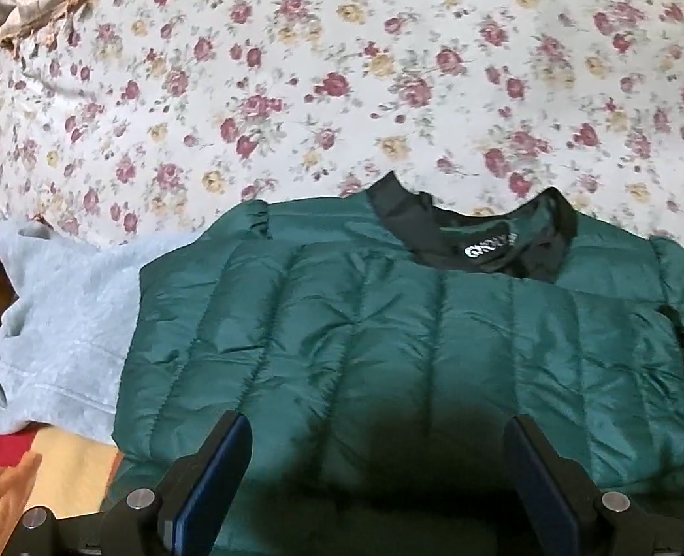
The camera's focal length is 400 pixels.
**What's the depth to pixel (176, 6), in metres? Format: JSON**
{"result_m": 0.358}

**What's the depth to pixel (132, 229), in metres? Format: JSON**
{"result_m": 0.389}

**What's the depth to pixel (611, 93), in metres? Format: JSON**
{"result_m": 0.326}

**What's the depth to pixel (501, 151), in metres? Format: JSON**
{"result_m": 0.338}

